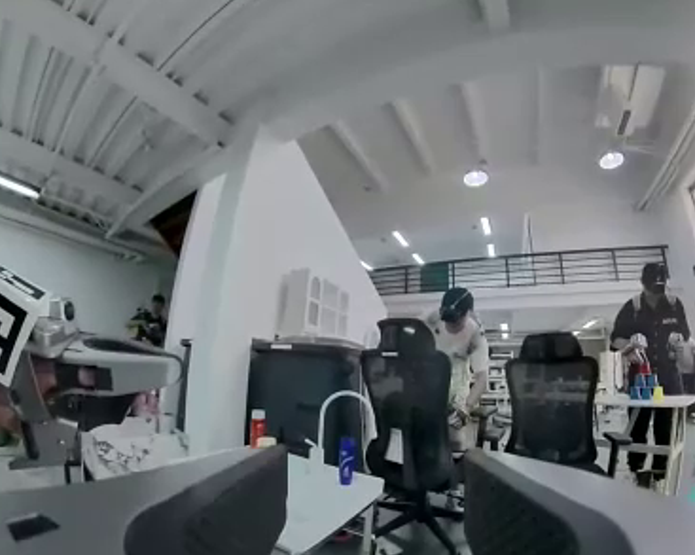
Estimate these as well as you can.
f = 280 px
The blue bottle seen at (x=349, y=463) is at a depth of 92 centimetres.
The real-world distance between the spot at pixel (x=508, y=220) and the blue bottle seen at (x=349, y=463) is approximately 738 centimetres.
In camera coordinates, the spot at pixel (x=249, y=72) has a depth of 162 centimetres.
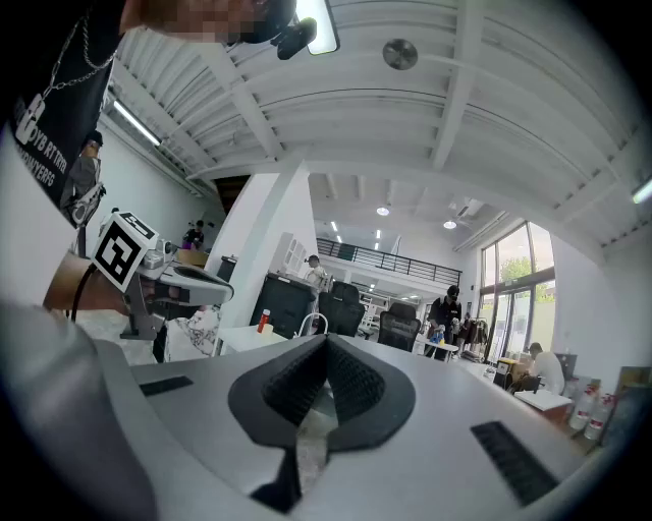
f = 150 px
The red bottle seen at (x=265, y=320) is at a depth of 125 centimetres.
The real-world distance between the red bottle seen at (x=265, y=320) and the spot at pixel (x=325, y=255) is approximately 619 centimetres.
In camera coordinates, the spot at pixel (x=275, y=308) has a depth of 147 centimetres.
